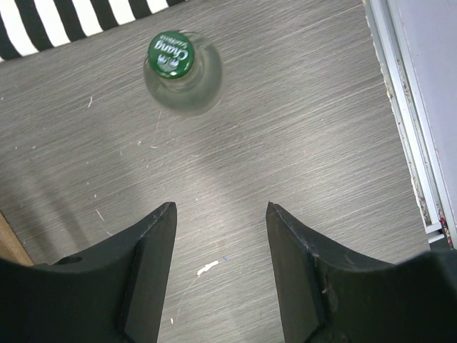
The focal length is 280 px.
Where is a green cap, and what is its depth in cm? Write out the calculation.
Pixel: (170, 53)
Opposite edges: (171, 31), (171, 78)
Span in pixels = 78 - 31 = 47 px
Actual span ≈ 2.5 cm
Distance = focal length * actual span / span in pixels = 280 * 2.5 / 47 = 14.9 cm
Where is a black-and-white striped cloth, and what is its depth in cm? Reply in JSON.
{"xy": [33, 25], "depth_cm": 29.8}
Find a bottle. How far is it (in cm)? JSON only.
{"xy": [183, 67], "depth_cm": 16.0}
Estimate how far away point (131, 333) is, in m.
0.081
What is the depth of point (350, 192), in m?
0.345
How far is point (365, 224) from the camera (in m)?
0.353
